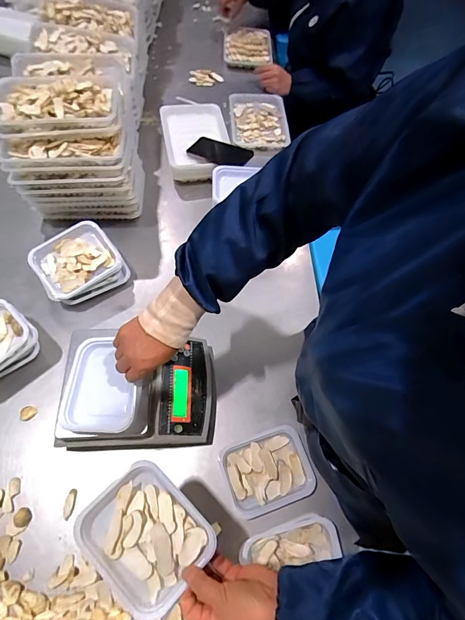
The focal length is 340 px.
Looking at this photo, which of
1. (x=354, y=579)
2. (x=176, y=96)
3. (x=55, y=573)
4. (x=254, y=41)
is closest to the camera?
(x=354, y=579)

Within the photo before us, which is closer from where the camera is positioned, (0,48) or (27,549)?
(27,549)

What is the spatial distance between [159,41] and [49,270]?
1019 mm

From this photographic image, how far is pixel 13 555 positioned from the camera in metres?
0.50

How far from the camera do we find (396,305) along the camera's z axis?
23.1 centimetres

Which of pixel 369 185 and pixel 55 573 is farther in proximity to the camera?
pixel 55 573

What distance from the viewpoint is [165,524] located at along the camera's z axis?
403 millimetres

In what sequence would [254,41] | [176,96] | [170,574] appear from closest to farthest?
[170,574]
[176,96]
[254,41]

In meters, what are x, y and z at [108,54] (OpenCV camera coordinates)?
(-0.295, -0.608, 0.852)

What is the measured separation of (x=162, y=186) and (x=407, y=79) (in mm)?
714

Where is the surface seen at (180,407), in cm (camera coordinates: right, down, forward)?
(-8.8, 16.8, 57.4)

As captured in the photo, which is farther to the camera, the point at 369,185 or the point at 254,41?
the point at 254,41

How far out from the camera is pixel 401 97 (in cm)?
27.7

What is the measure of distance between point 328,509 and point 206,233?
0.48m

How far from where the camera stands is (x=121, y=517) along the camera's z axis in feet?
1.32

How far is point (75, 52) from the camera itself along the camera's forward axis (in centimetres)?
83.8

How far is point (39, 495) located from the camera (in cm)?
54.7

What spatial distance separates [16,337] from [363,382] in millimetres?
593

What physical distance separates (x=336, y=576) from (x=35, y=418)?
537mm

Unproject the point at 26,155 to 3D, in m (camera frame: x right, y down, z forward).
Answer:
(-0.400, -0.299, 0.690)

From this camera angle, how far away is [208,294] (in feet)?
1.40

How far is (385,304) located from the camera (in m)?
0.24

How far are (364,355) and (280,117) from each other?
102.2 cm
